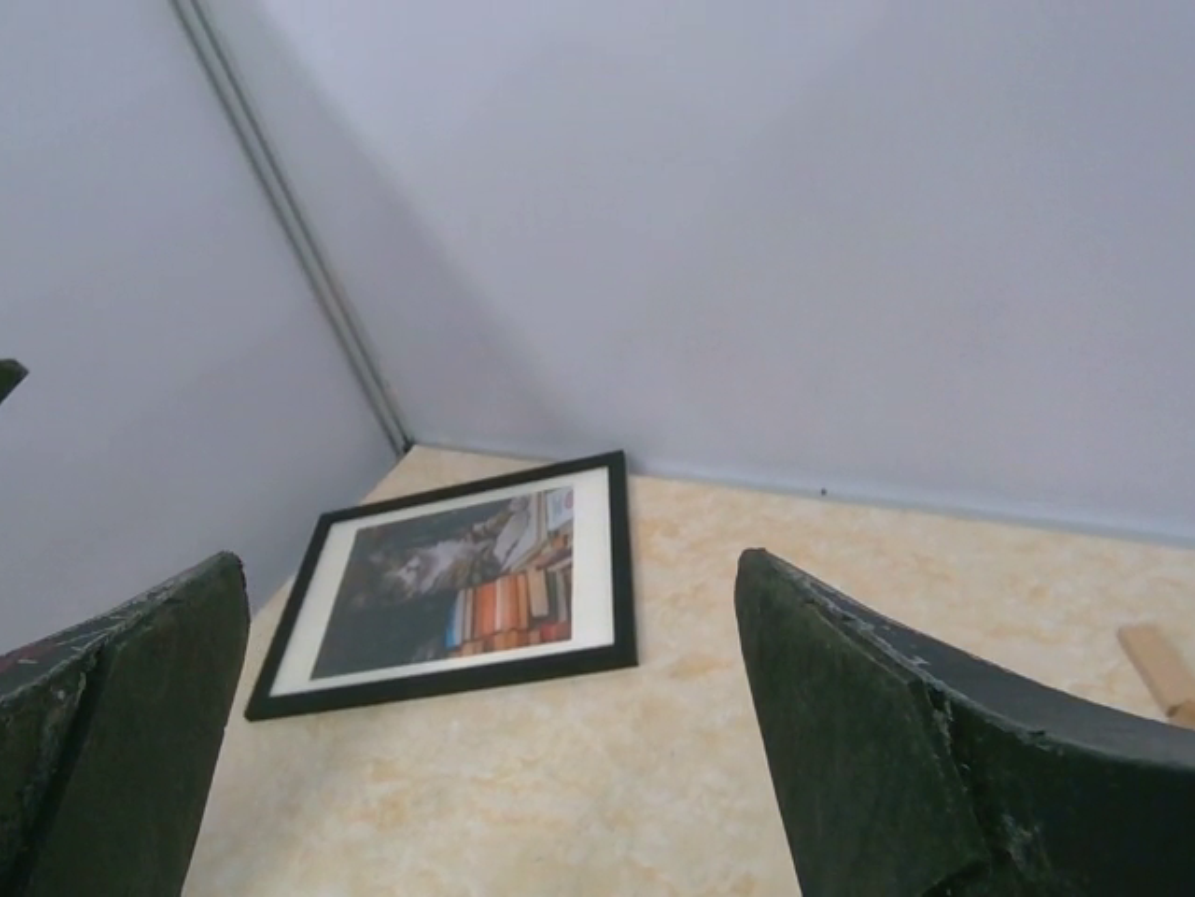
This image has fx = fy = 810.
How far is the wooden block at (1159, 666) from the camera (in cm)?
60.3
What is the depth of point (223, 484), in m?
1.047
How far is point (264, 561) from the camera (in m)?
1.137
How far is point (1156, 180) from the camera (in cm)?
57.9
